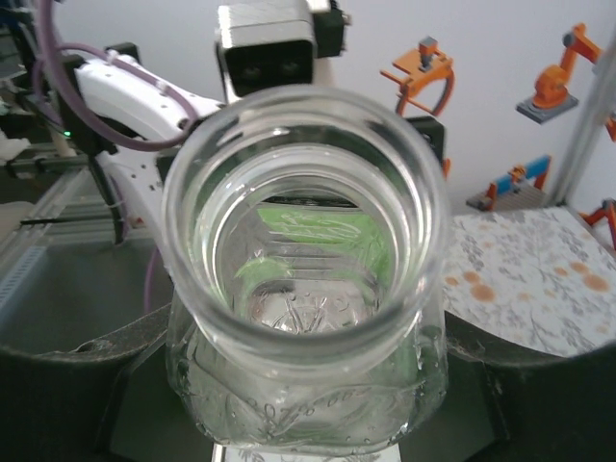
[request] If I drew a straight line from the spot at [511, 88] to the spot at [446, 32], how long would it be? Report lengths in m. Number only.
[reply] 0.185
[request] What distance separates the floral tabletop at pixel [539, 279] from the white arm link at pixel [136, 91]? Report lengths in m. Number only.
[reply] 0.706
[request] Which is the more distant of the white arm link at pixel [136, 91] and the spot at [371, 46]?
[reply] spot at [371, 46]
